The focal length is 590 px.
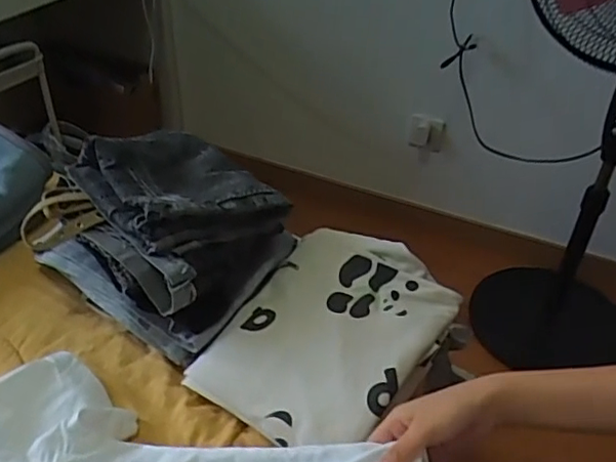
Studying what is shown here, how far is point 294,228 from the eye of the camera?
1.846m

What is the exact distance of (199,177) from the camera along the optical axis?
71.8cm

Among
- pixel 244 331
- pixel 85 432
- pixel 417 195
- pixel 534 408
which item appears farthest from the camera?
pixel 417 195

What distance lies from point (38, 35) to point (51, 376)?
1.092m

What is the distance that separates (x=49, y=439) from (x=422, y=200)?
1.097 meters

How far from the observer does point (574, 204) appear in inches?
51.36

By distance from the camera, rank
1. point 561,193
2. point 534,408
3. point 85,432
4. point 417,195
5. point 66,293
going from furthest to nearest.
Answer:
point 417,195 → point 561,193 → point 66,293 → point 85,432 → point 534,408

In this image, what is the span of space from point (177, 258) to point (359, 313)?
0.203 m

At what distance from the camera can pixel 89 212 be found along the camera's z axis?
669 mm

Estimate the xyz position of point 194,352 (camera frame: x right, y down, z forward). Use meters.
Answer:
(-0.127, 0.136, 0.661)

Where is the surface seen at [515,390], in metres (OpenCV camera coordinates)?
(0.172, 0.133, 0.495)

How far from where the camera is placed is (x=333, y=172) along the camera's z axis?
160.3cm

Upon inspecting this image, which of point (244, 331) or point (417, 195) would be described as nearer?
point (244, 331)

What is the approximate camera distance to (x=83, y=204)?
0.672 meters

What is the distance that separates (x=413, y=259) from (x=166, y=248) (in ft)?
0.915

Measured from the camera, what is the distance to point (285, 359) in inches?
24.30

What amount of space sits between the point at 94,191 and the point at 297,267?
25.0 centimetres

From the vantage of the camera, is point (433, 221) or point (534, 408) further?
point (433, 221)

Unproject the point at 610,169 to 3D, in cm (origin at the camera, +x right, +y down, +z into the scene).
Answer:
(54.3, -11.0, 106.8)

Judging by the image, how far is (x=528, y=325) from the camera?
139.3 cm

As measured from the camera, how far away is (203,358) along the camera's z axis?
2.102ft

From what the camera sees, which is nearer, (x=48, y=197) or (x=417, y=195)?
(x=48, y=197)

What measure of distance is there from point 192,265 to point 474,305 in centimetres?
96.6
